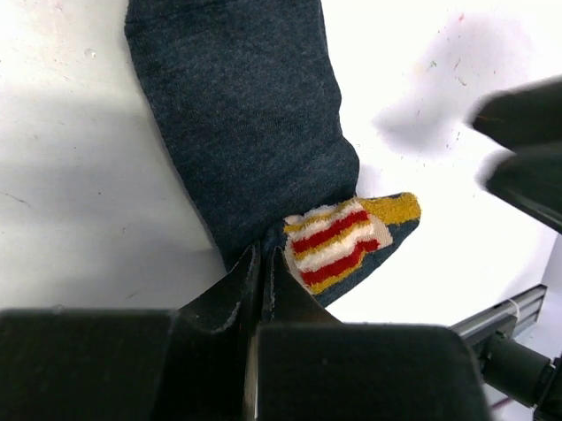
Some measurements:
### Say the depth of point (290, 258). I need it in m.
Roughly 0.143 m from the viewpoint.

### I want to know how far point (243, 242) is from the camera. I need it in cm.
Looks like 14.4 cm.

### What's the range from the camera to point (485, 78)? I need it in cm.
Close to 25.5 cm.

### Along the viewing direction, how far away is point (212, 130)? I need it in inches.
Maybe 4.8 in.

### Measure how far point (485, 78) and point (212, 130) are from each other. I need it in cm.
Just about 23.1 cm.

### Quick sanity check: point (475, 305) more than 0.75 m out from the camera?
no

